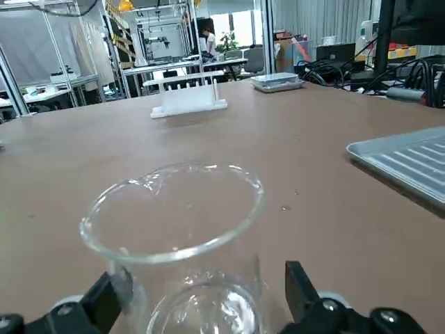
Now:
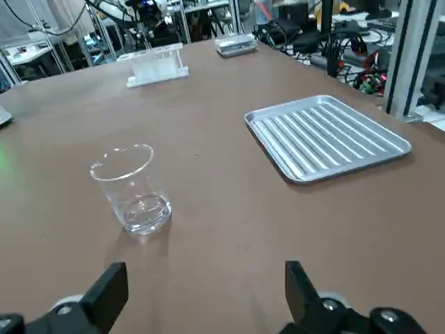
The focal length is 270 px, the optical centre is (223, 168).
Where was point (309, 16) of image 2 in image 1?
[357, 58]
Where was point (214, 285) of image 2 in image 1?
out of view
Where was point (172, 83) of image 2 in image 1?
[207, 115]
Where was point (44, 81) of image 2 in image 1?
[53, 113]
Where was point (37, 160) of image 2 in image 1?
[9, 201]
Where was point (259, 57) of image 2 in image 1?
[311, 92]
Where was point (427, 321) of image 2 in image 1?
out of view
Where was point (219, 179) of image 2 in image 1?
[363, 260]
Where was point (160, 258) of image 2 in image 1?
out of view
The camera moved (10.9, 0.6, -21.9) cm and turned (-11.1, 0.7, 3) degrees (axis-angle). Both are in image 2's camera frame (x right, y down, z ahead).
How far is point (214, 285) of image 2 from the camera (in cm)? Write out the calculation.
Same point in image 1: out of view, so can't triangulate
Estimated depth ≈ 27.8 cm
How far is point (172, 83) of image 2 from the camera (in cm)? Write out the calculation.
Same point in image 1: (207, 115)
Lens distortion: small
Corrected for the turn = (207, 115) rotated by (11.1, -0.7, -3) degrees = (198, 59)
Shift in x = 198 − 172 = 26 px
Pixels from centre = 198 − 223 = -25 px
Depth = (focal length × move right − pixels from centre × move ahead) / shift = (270 × 10.9 − (-25) × (-21.9)) / 26 = (2943 − 547.5) / 26 = 2395.5 / 26 = 92.1 cm
